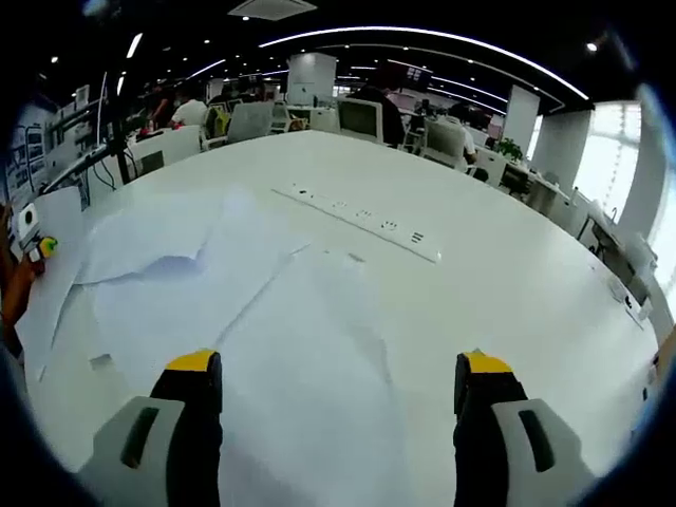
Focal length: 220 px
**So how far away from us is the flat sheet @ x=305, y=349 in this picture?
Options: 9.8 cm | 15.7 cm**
15.7 cm

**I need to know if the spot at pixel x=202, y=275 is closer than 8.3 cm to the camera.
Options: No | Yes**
No

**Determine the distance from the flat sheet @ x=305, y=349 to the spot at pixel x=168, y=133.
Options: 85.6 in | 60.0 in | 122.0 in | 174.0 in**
85.6 in

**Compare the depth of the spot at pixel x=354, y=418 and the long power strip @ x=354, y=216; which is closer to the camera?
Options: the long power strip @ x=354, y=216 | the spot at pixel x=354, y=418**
the spot at pixel x=354, y=418

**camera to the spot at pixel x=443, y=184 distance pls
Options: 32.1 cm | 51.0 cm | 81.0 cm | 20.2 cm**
51.0 cm

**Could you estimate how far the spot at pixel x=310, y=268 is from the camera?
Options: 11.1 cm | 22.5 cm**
22.5 cm

